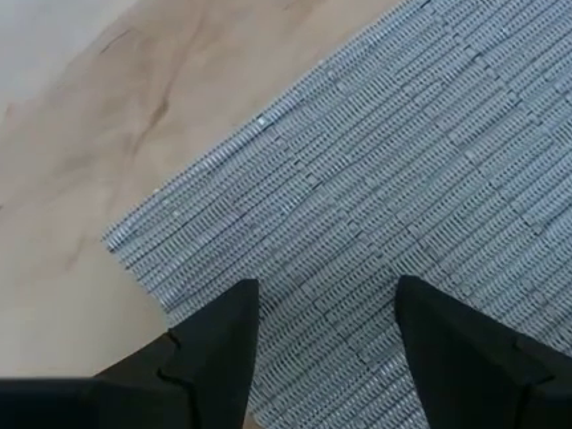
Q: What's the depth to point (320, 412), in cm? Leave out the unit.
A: 9.3
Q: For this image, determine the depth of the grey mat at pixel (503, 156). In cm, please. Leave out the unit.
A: 9.1
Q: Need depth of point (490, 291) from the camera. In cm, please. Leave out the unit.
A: 9.1
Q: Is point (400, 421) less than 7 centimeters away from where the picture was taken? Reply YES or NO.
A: NO
